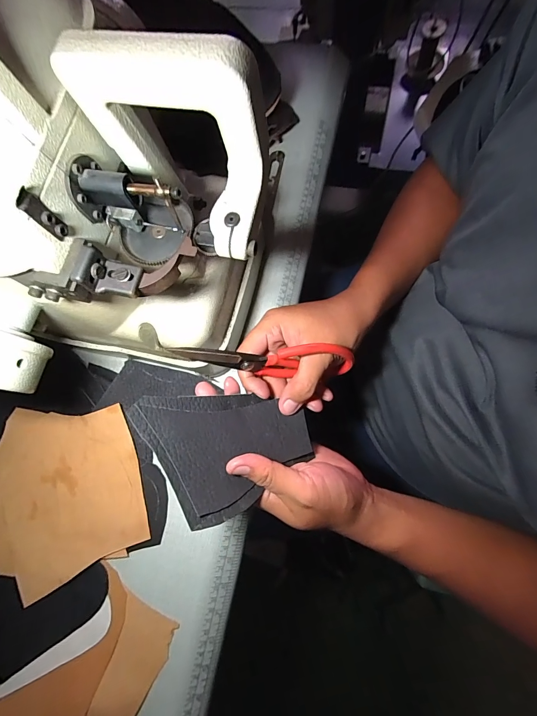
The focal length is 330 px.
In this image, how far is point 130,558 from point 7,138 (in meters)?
0.379

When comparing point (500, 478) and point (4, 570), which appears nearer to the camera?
point (500, 478)

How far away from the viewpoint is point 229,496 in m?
0.267

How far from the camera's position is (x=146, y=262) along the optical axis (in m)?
0.244

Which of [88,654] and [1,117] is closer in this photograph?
[1,117]

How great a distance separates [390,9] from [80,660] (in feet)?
4.598

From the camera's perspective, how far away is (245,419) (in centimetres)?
31.0

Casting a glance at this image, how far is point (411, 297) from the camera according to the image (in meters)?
0.389

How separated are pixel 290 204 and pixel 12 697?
60.2cm

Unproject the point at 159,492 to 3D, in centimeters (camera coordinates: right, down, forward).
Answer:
(-12.2, 15.0, 37.3)

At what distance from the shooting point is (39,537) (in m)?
0.358

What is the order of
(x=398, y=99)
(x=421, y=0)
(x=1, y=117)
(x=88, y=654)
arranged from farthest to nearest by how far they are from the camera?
(x=398, y=99)
(x=421, y=0)
(x=88, y=654)
(x=1, y=117)

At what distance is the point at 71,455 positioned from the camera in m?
0.377

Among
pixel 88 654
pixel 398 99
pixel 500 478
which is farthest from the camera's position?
pixel 398 99

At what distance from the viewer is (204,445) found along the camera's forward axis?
10.99 inches

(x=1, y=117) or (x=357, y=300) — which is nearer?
(x=1, y=117)

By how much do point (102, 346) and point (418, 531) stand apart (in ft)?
1.203

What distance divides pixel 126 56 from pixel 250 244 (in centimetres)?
10.5

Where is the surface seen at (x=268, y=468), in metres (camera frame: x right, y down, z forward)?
(0.000, 0.090, 0.270)

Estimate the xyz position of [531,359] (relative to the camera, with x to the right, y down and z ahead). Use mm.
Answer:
(202, 1, 257)

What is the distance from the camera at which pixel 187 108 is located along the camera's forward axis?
0.575 ft

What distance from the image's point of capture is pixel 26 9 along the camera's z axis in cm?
17.7

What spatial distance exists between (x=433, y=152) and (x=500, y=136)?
0.184 meters
